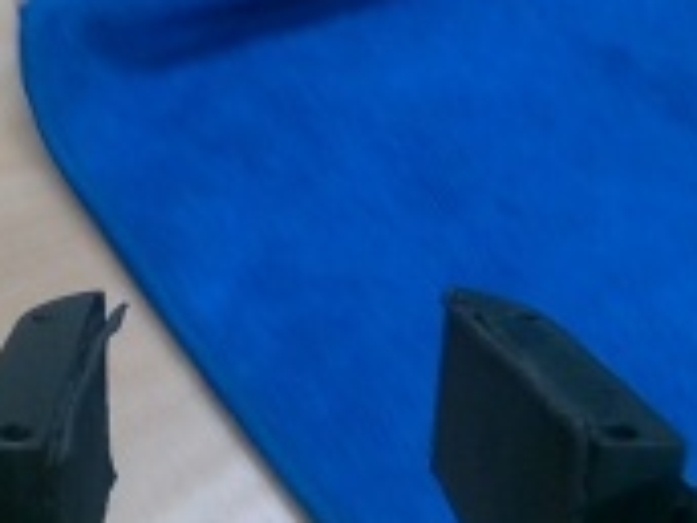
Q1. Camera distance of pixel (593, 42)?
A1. Roughly 27.0 centimeters.

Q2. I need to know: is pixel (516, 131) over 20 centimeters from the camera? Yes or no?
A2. Yes

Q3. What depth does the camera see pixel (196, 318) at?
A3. 19.7 centimeters, roughly.

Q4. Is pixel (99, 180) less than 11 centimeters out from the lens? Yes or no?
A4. No

